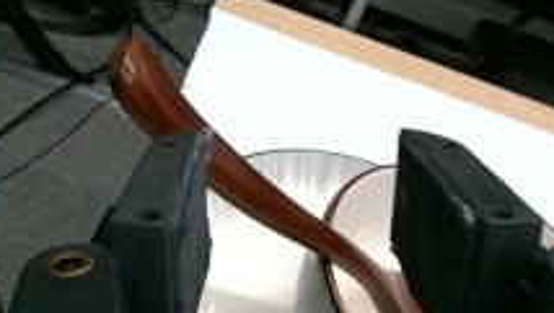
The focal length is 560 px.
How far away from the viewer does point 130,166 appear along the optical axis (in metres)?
1.210

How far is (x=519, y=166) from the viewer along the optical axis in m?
0.398

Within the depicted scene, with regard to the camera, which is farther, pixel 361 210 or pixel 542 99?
pixel 542 99

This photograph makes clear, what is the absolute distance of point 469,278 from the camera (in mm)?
82

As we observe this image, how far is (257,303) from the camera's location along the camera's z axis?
221 millimetres

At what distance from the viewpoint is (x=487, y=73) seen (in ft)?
4.075

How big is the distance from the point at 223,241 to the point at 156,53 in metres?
1.454

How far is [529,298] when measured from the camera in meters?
0.079

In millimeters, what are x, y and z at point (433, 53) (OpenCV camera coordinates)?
(597, -395, 2174)

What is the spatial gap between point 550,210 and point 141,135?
105.8 centimetres

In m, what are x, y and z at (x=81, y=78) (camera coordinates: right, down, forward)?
(-0.475, -0.188, 1.361)

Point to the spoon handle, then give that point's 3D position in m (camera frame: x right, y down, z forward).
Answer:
(262, 197), at (-0.003, 0.009, 0.118)

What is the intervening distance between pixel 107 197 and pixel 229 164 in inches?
41.96

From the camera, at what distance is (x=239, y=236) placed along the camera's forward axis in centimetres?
23.9

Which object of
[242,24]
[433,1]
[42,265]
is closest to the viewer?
[42,265]

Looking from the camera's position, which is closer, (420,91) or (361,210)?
(361,210)

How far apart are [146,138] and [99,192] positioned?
21.8cm

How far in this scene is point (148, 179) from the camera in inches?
3.40
